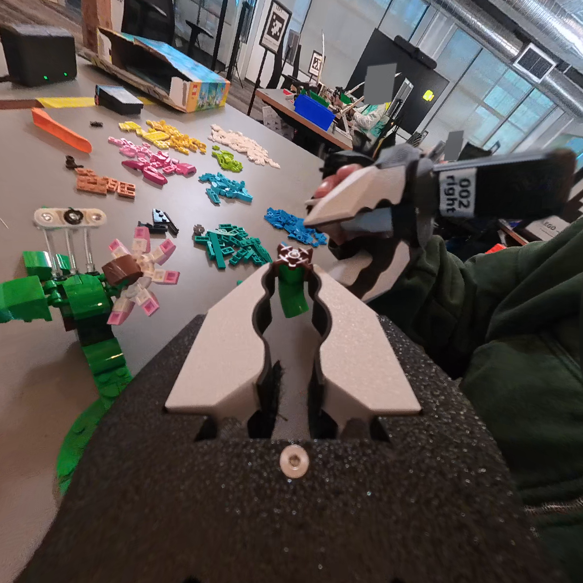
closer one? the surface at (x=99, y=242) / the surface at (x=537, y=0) surface at (x=99, y=242)
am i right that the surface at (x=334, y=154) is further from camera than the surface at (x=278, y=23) no
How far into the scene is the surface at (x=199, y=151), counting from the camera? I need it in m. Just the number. 0.44
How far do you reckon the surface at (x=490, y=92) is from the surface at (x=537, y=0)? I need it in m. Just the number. 1.69
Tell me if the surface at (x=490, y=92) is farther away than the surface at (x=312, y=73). yes
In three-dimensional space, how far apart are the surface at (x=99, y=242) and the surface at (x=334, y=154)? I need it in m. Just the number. 0.22
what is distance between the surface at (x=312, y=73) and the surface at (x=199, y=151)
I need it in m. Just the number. 4.95
